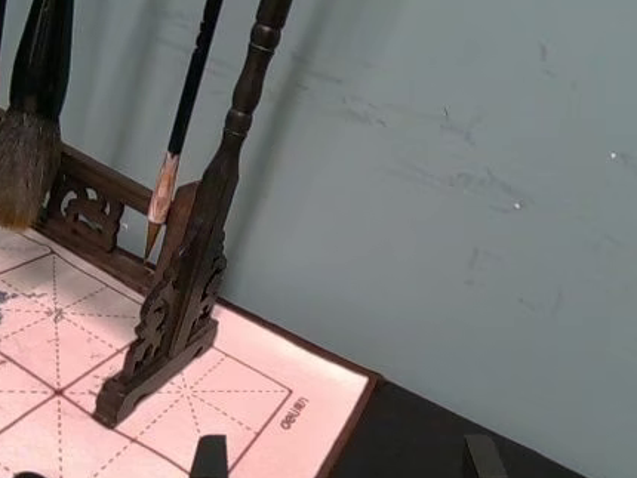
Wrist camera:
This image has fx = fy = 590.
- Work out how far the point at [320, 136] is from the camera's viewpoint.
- The z-distance from the camera to the point at [320, 136] is 15.4 inches.
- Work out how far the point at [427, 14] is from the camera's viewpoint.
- The z-distance from the camera to the point at [427, 14] is 14.0 inches.
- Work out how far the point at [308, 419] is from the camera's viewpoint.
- The z-distance from the camera to the point at [308, 419] is 13.7 inches.
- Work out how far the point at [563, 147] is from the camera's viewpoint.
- The z-distance from the camera to the point at [563, 147] is 13.9 inches.
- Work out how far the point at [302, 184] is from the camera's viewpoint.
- The z-distance from the camera to the point at [302, 184] is 15.9 inches.
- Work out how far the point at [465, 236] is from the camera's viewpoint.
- The z-distance from the camera to the point at [465, 236] is 15.1 inches.
